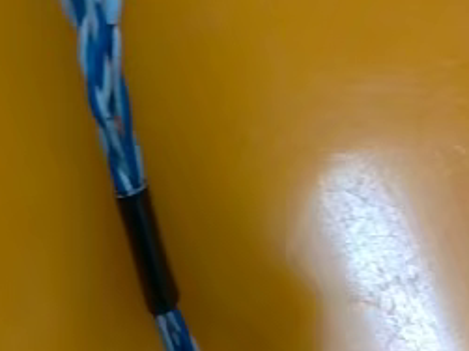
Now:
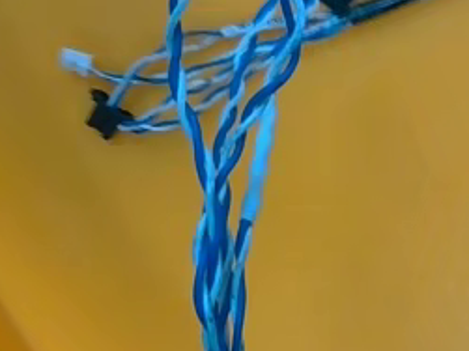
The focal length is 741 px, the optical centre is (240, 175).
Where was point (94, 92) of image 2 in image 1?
out of view
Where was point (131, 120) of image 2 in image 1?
out of view
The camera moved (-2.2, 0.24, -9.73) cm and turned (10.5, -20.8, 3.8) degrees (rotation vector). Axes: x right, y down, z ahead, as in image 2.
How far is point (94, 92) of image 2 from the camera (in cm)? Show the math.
Match in image 1: out of view, so can't triangulate
Estimated depth ≈ 20.6 cm
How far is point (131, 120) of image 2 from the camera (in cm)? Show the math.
Match in image 1: out of view, so can't triangulate
Estimated depth ≈ 20.7 cm
